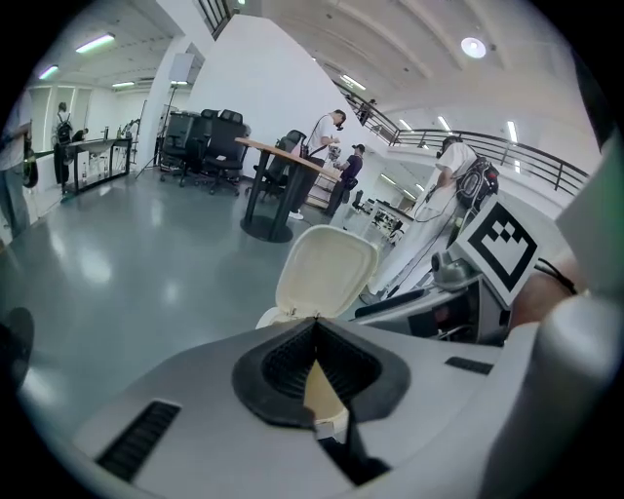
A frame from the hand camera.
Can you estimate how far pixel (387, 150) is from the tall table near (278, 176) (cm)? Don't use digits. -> four hundred forty-nine centimetres
